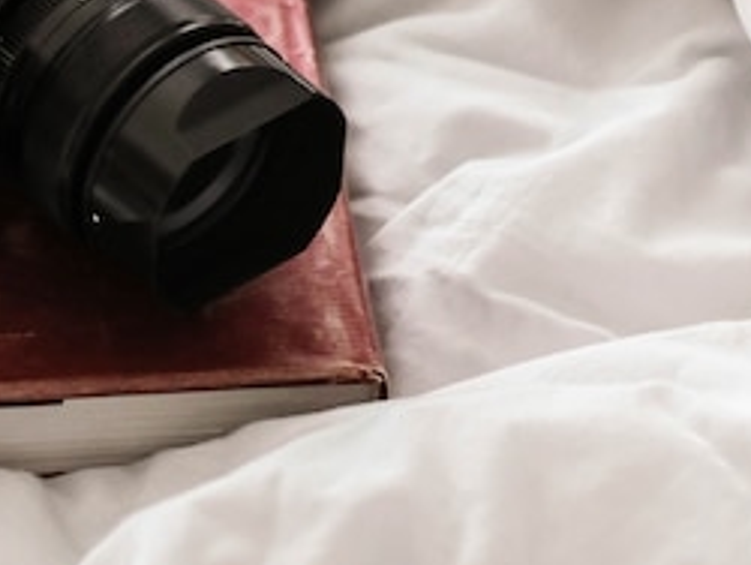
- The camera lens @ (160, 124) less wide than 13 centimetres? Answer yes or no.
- yes
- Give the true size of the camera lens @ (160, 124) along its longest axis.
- around 8.4 centimetres
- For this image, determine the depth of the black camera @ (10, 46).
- around 87.3 centimetres
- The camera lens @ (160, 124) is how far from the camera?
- around 84.3 centimetres
